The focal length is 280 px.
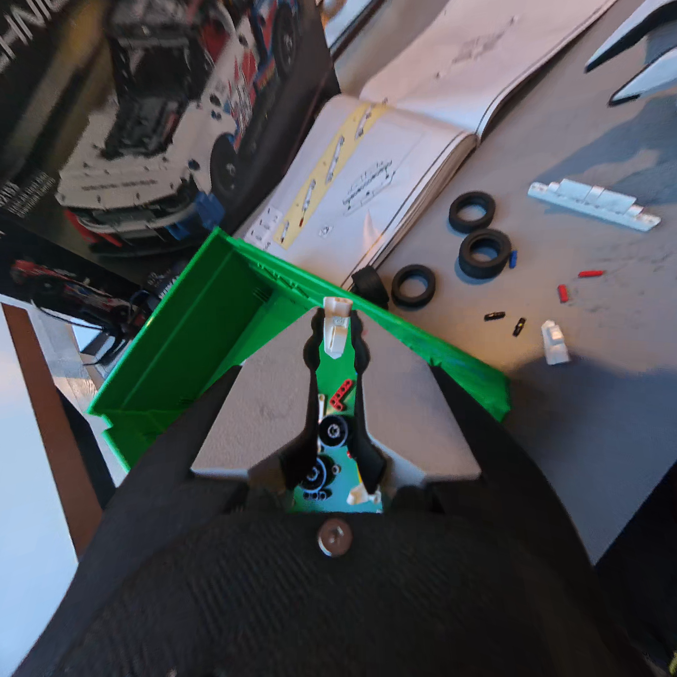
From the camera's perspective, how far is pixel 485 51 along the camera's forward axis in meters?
0.35

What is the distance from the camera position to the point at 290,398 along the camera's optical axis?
0.08 m

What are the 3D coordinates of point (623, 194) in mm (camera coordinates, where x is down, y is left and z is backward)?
(-131, -258, -257)

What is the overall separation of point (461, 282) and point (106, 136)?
0.37m

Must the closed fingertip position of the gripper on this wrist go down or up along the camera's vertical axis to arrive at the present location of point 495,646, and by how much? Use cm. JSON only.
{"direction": "down", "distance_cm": 5.7}

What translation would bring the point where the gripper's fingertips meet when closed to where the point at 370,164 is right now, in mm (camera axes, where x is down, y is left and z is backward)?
(-184, -37, -172)

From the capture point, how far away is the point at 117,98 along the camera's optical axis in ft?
0.85

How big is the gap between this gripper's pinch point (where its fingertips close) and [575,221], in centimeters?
26.5

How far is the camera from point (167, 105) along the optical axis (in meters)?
0.29

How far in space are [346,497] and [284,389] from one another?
0.718ft

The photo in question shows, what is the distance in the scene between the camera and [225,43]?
289 millimetres

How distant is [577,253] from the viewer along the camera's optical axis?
10.11 inches

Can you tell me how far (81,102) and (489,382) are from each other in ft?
1.30

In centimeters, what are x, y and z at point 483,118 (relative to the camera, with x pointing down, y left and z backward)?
(-23.5, -15.5, -30.3)

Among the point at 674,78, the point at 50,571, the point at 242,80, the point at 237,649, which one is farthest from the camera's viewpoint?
the point at 242,80

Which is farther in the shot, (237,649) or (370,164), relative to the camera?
(370,164)

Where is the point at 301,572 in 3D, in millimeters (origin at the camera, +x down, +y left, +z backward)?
(38, 6, -46)

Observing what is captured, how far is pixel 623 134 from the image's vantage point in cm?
27.2

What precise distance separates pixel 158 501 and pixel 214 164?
15.62 inches

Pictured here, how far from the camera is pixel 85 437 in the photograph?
0.37 meters

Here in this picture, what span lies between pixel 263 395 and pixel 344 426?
19.6 cm

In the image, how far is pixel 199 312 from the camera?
0.988ft

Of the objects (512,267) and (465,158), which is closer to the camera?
(512,267)

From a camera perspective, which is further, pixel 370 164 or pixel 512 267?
pixel 370 164

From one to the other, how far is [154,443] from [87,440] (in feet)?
1.36

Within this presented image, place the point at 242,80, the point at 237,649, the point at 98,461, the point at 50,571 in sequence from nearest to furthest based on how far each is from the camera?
the point at 237,649, the point at 50,571, the point at 242,80, the point at 98,461

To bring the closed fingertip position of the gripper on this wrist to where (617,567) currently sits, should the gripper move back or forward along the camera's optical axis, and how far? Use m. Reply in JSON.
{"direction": "forward", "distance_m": 0.110}
